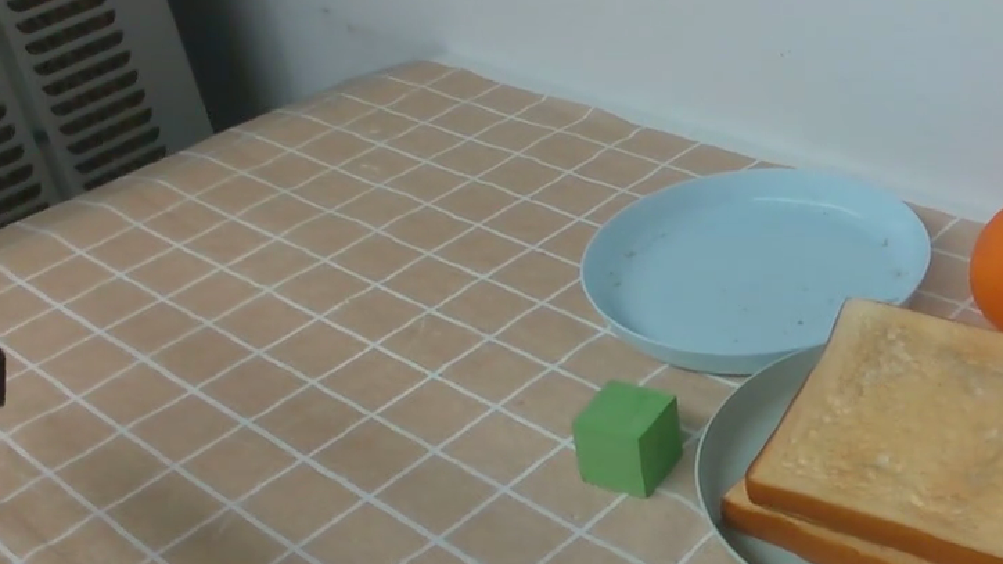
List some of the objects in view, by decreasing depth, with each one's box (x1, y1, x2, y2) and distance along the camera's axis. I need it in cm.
- light blue plate: [580, 169, 931, 376], 68.7 cm
- green block: [572, 381, 682, 497], 53.4 cm

